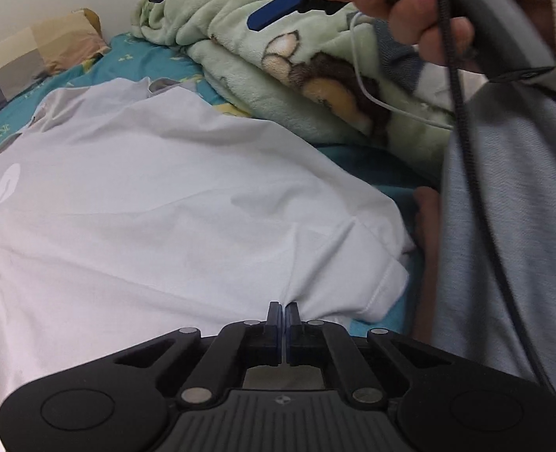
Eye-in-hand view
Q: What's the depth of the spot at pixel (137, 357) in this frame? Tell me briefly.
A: That's 7.7 cm.
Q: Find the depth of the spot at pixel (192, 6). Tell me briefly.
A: It's about 44.4 cm away.
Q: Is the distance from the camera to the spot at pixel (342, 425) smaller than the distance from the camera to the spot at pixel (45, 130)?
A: yep
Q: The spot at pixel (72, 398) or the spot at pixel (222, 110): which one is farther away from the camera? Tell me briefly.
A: The spot at pixel (222, 110) is the more distant one.
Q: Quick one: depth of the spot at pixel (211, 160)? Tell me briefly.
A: About 26.9 cm.
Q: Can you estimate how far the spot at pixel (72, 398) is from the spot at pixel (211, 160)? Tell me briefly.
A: Looks like 24.4 cm.
